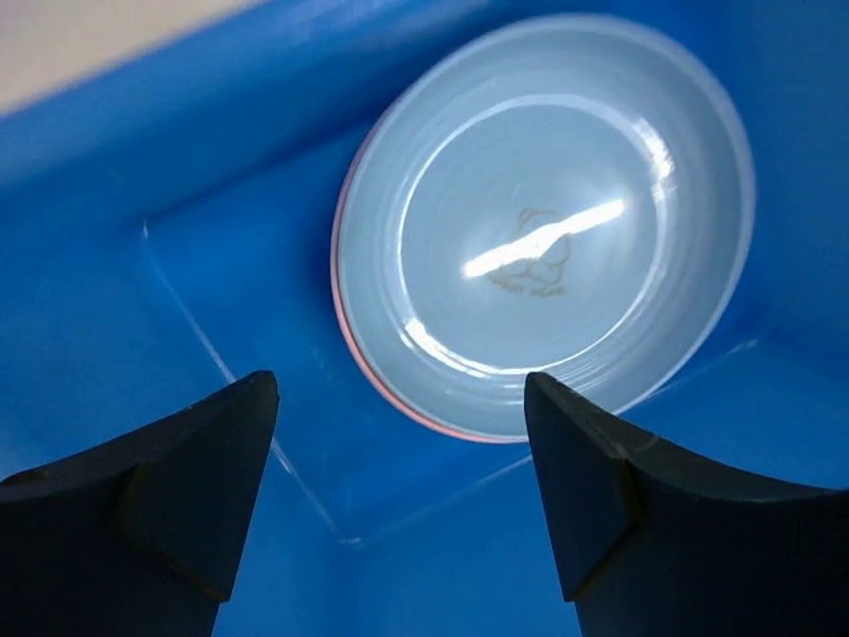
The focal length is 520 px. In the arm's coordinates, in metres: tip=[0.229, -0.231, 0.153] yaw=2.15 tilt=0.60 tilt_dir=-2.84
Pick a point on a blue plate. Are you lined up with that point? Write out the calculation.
Blue plate: at (544, 226)
Where the gripper would land if it went straight down: (374, 295)
Offset right in the picture ≈ 0.093 m
Offset up in the picture ≈ 0.027 m
Picture right, in the arm's axes = (cos(yaw), sin(yaw)) = (cos(2.15), sin(2.15)) = (-0.547, 0.837)
Picture up, in the arm's axes = (-sin(yaw), cos(yaw)) = (-0.837, -0.547)
Move = offset right · picture right + offset up · picture up = 0.093 · (-0.547, 0.837) + 0.027 · (-0.837, -0.547) = (-0.073, 0.063) m
New position = tip + move = (0.229, -0.231) + (-0.073, 0.063) = (0.156, -0.168) m
Distance to move = √((-0.073)² + 0.063²) = 0.096 m
Lined up (within 0.02 m)? 0.096 ≥ 0.02, so no
